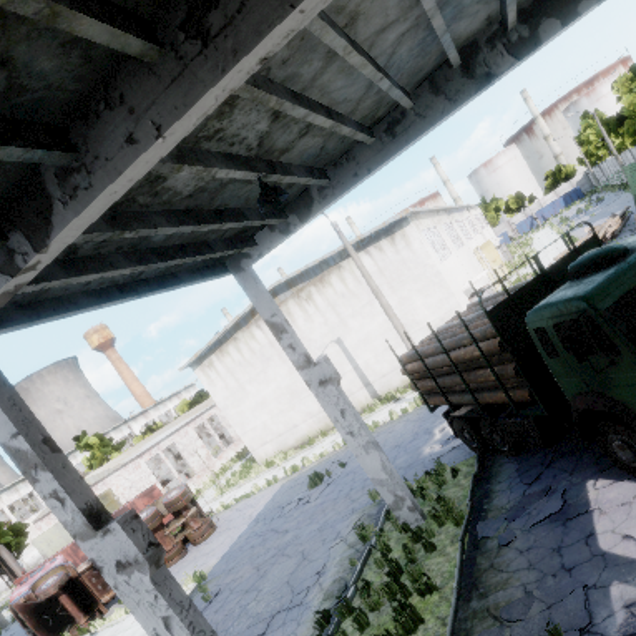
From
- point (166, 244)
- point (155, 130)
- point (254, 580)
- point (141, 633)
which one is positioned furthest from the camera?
point (141, 633)

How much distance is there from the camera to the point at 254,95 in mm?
6495

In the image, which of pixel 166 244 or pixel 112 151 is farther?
pixel 166 244

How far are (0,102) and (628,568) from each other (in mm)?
9167

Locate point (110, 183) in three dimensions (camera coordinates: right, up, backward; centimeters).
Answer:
(-186, 119, -535)

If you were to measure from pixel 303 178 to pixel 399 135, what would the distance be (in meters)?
2.31

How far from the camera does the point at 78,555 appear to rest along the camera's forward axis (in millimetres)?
28160

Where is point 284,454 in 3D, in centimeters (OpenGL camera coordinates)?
(-191, -849, -3231)

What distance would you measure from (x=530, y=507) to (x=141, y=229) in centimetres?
883

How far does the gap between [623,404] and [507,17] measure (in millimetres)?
6855

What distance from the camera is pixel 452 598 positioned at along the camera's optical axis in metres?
8.82

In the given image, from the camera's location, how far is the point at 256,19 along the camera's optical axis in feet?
14.9

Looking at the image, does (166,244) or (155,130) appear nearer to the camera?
(155,130)

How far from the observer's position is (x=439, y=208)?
36366 millimetres

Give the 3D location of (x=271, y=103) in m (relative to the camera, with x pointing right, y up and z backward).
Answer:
(-0.51, 2.55, -6.93)

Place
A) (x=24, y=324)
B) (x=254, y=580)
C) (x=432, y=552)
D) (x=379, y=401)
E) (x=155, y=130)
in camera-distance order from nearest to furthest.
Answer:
(x=155, y=130), (x=24, y=324), (x=432, y=552), (x=254, y=580), (x=379, y=401)

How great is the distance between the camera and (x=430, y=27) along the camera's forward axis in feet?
29.1

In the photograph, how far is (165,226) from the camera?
27.0ft

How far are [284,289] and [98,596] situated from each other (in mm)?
17626

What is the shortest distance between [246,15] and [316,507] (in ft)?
57.7

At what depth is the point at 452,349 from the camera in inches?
490

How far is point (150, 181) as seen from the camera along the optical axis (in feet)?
24.3

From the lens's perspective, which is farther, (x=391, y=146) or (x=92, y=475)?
(x=92, y=475)
